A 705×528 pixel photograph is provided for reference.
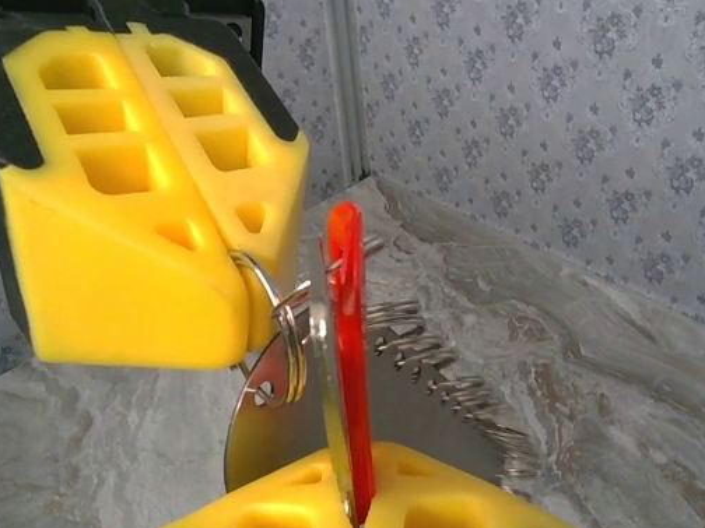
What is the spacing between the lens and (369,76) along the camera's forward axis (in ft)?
2.991

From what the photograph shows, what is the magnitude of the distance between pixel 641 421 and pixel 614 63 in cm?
38.3

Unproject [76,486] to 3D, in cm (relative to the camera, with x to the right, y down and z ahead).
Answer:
(-28.2, 22.8, 55.0)

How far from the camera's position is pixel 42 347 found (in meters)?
0.086

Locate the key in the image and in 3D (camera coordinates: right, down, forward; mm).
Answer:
(343,352), at (-1, 10, 64)

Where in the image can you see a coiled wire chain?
(465, 382)

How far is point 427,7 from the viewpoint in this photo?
2.482ft

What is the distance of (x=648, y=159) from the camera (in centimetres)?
61.9

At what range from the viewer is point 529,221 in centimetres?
79.5

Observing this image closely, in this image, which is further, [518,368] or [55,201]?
[518,368]

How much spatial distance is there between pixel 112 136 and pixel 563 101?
674 millimetres

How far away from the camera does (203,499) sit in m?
0.525

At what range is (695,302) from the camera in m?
0.652

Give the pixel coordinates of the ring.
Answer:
(288,331)

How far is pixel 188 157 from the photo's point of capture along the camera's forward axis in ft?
0.288

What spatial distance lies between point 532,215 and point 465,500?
2.501 ft

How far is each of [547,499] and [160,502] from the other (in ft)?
1.203

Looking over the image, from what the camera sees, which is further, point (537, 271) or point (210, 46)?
point (537, 271)

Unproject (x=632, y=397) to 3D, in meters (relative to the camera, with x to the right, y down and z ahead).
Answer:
(0.293, 0.140, 0.566)

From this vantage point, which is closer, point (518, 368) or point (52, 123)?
point (52, 123)
